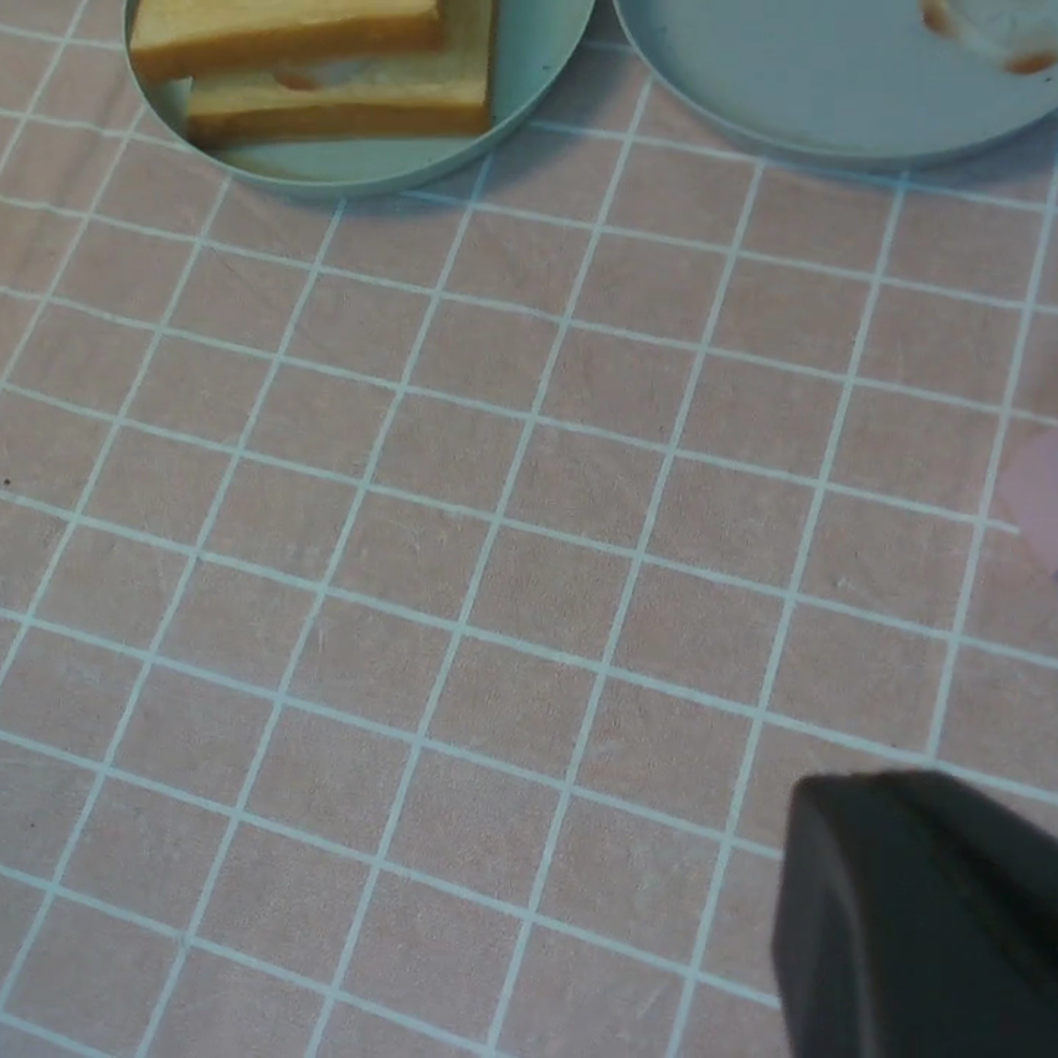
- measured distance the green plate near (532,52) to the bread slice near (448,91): 0.045 meters
